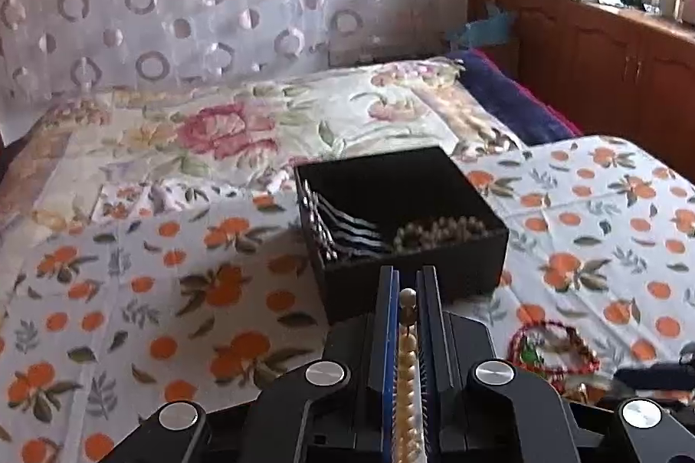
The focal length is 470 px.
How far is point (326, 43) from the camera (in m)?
2.194
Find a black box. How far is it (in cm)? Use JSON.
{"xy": [393, 190], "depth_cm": 40.4}
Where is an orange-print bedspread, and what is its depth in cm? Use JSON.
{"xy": [125, 318], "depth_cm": 29.0}
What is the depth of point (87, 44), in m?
1.705
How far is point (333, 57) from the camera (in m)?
2.242
